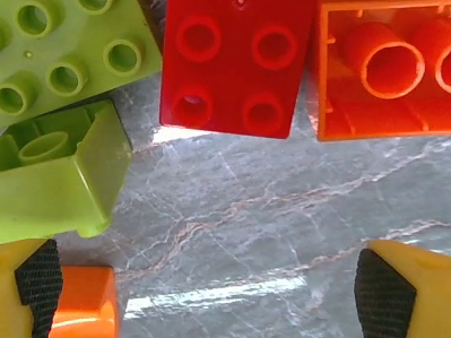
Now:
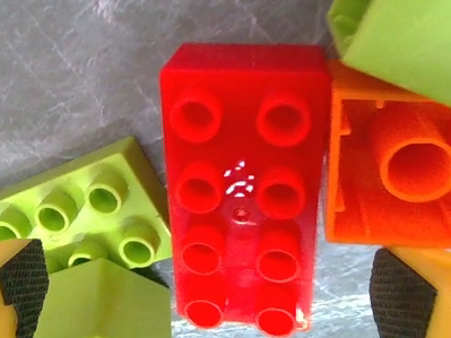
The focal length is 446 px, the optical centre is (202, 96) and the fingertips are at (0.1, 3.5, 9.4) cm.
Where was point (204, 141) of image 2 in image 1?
out of view
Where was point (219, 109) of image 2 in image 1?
out of view
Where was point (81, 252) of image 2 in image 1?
[62, 61]
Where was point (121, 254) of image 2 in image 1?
[105, 61]
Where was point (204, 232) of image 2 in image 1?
[205, 11]
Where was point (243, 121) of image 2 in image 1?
out of view
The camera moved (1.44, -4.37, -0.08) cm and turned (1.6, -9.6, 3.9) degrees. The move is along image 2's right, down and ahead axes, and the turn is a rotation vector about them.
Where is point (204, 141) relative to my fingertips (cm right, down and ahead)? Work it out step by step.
In image 1: out of view, so can't triangulate
Depth by eye ≈ 8.3 cm
Right of the camera = (x − centre x) × depth / focal length = (204 − 202) × 8.3 / 446 = 0.0 cm
Down from the camera = (y − centre y) × depth / focal length = (141 − 96) × 8.3 / 446 = 0.8 cm
From the fingertips = (right, down, depth) − fingertips = (0.0, 0.8, 8.3) − (0.1, 3.5, 9.4) = (-0.1, -2.7, -1.1) cm
Between the fingers? no
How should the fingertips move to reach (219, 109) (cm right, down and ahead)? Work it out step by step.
In image 1: out of view, so can't triangulate
Depth by eye ≈ 8.3 cm
Right of the camera = (x − centre x) × depth / focal length = (219 − 202) × 8.3 / 446 = 0.3 cm
Down from the camera = (y − centre y) × depth / focal length = (109 − 96) × 8.3 / 446 = 0.2 cm
From the fingertips = (right, down, depth) − fingertips = (0.3, 0.2, 8.3) − (0.1, 3.5, 9.4) = (0.2, -3.3, -1.1) cm
Between the fingers? no
